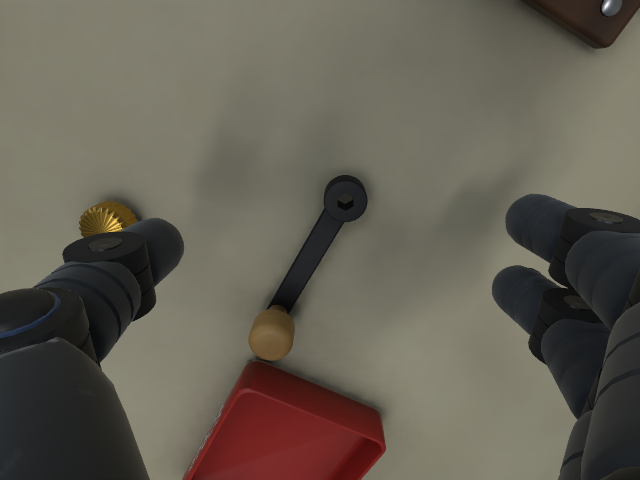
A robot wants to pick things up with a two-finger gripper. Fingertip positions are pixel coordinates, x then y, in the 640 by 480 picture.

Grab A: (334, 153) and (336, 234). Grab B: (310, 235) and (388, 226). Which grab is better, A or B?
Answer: A

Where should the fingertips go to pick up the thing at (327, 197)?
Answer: [[305, 199], [387, 192]]

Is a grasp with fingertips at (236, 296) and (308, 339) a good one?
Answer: Yes

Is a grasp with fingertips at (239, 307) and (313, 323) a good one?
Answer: Yes

